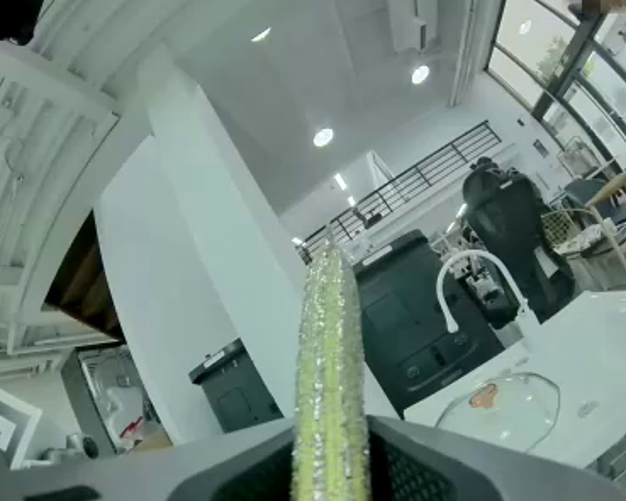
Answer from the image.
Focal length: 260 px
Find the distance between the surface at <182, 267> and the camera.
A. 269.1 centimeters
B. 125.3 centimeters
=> B
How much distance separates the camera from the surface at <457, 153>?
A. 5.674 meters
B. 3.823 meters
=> A
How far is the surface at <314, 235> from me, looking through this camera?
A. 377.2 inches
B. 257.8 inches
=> B
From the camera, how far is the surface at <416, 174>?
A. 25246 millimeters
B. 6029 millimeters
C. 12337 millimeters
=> B
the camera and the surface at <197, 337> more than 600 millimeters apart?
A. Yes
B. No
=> A
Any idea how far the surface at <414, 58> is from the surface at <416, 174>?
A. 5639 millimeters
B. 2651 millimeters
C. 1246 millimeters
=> B
